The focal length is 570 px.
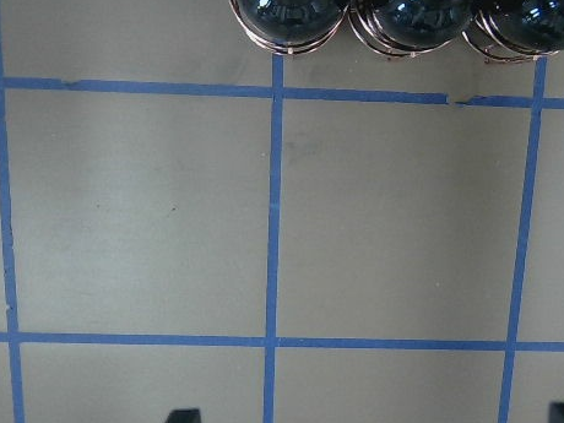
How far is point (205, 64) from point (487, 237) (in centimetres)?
30.7

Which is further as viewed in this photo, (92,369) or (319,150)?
(92,369)

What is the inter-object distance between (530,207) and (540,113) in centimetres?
8.9

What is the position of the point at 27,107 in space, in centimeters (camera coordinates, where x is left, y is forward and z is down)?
(22.5, 52.5, -9.3)

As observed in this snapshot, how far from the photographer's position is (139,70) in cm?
51.5

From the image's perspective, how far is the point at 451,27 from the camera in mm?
346

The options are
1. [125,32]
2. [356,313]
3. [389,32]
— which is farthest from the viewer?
[356,313]

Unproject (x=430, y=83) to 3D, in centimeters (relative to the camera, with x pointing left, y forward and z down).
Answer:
(-13.5, 50.4, -11.6)

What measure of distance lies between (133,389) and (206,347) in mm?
85

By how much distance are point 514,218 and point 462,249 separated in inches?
2.24

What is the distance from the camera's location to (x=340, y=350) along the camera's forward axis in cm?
55.8

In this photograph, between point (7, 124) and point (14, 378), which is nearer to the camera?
point (7, 124)

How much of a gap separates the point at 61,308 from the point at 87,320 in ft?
0.09

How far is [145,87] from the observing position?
51.7 centimetres

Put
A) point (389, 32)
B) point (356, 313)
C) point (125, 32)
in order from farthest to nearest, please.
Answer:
1. point (356, 313)
2. point (125, 32)
3. point (389, 32)

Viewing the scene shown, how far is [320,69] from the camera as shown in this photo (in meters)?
0.51

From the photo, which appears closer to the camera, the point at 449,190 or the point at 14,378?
the point at 449,190

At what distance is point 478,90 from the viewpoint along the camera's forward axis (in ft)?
1.65

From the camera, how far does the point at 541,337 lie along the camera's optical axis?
54.6 centimetres

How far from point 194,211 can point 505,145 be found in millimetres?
297

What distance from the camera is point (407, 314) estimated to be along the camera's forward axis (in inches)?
21.57

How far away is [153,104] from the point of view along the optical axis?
1.706 ft

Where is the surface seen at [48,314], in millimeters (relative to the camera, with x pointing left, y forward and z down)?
(222, 564, 98)
